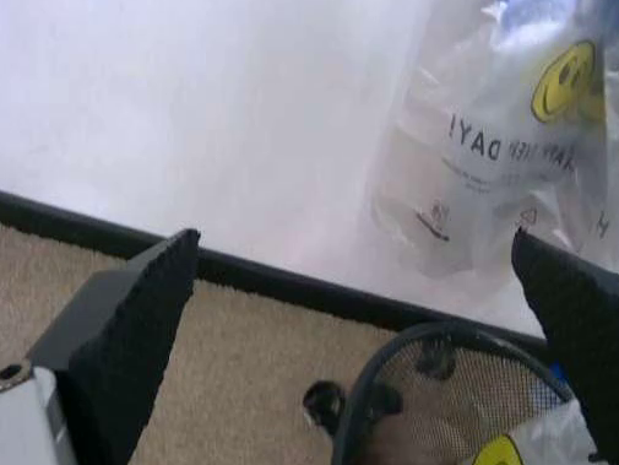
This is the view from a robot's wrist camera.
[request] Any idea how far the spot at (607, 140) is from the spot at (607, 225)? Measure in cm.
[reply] Approximately 6 cm.
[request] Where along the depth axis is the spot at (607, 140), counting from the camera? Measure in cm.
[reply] Approximately 37 cm.
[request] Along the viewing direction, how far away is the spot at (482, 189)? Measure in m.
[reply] Approximately 0.36 m.
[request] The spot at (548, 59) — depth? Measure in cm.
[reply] Approximately 32 cm.
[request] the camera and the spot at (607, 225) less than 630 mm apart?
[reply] Yes.
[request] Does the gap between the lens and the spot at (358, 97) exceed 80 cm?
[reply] No.
